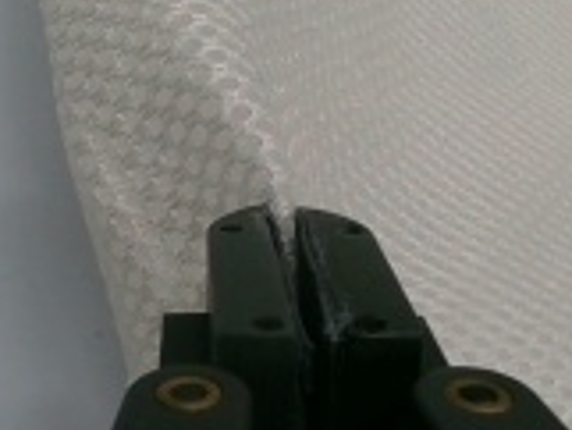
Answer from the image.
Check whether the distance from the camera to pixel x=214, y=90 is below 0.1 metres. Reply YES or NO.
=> NO
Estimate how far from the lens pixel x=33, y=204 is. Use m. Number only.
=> 0.150
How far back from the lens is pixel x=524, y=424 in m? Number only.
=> 0.071
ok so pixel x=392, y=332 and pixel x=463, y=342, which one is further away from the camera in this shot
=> pixel x=463, y=342
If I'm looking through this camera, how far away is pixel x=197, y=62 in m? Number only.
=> 0.137
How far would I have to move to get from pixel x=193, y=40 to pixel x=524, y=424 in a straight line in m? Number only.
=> 0.094
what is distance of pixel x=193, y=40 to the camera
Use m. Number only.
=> 0.141
